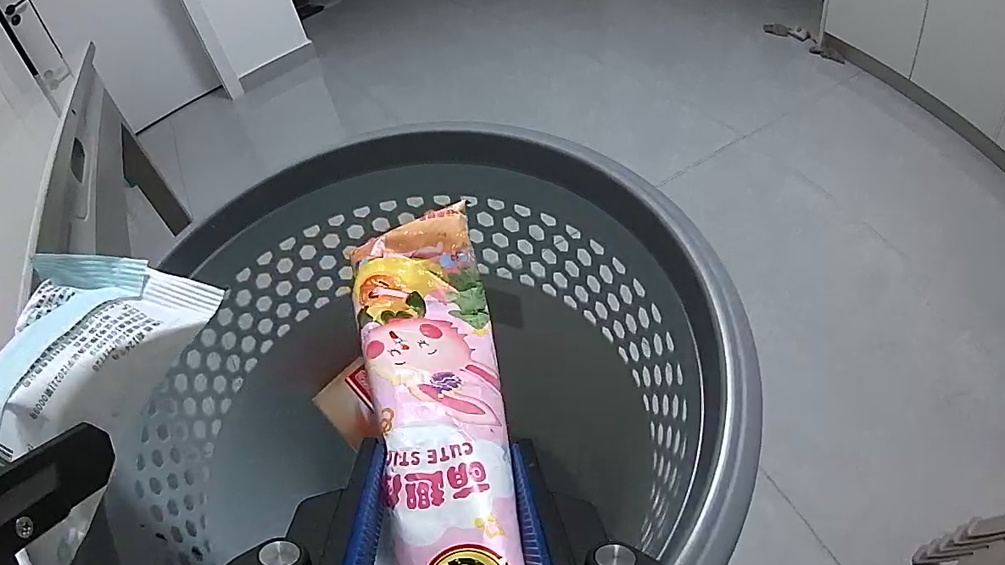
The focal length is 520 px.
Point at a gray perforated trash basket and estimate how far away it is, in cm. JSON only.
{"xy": [628, 366], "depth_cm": 23.4}
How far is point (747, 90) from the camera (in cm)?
136.4
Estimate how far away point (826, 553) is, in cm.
64.7
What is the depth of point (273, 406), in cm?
30.1
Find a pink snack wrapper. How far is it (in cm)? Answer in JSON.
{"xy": [426, 335], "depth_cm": 12.9}
